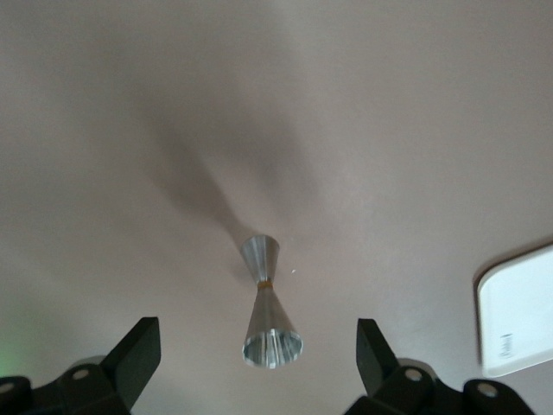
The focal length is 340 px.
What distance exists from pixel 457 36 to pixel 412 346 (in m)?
0.432

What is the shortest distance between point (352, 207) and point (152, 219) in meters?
0.192

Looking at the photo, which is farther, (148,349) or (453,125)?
(453,125)

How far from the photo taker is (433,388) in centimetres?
9.9

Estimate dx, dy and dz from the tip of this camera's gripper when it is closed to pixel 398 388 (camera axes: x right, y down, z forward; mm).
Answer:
(45, -10, -67)

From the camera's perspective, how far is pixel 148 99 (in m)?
0.246

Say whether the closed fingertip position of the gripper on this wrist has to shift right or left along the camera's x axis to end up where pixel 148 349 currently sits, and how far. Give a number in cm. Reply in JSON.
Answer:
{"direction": "left", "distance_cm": 4.4}

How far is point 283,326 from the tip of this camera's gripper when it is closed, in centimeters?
10.0

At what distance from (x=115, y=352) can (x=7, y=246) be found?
10.35 inches

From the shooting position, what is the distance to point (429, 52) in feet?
0.836

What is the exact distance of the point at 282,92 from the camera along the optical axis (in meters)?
0.257

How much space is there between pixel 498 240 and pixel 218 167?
0.339 meters

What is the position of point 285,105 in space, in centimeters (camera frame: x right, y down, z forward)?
(0.5, -8.3, 26.3)

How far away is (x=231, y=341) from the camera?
43.5cm

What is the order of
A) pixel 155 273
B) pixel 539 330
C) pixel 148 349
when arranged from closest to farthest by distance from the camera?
pixel 148 349, pixel 155 273, pixel 539 330

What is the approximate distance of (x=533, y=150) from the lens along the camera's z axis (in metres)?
0.324

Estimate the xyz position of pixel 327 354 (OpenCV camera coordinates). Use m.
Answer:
(0.071, 0.208, 0.487)

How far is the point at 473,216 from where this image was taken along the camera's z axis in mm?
365

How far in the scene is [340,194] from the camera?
323mm

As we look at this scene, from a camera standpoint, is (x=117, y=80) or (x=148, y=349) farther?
(x=117, y=80)

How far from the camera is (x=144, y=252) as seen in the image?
328mm

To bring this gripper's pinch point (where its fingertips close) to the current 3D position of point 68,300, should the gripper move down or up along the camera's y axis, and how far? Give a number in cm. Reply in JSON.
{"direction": "down", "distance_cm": 3.2}

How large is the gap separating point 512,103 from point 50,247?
437mm

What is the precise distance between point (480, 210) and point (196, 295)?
32.6 cm

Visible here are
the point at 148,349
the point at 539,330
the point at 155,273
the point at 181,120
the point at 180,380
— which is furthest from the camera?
the point at 539,330

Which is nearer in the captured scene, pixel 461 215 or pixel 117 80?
pixel 117 80

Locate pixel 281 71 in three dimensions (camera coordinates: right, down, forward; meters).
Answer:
(0.001, -0.104, 0.248)
